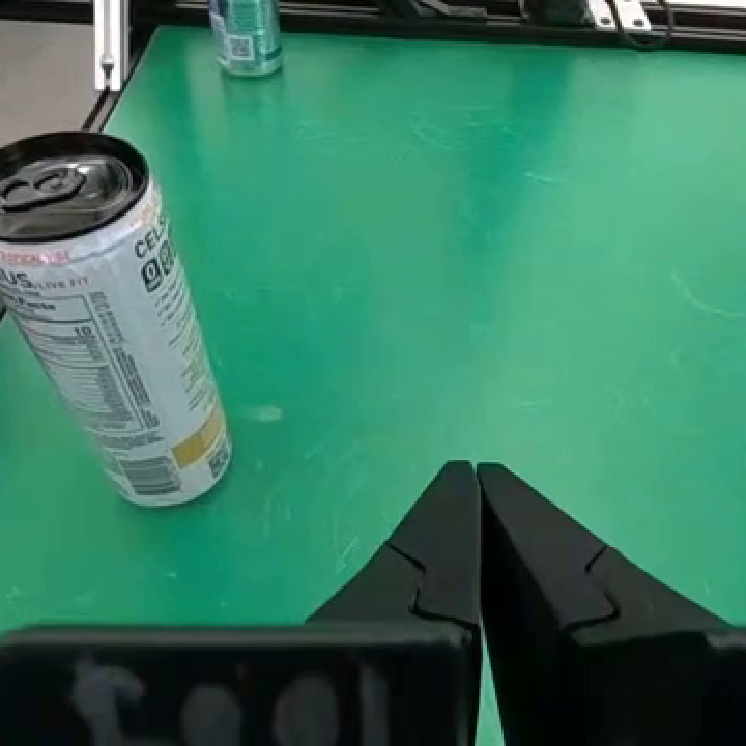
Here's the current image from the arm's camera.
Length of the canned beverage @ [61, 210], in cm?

15.5 cm

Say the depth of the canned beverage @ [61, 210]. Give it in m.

0.196 m

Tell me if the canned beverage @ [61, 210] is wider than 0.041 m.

yes

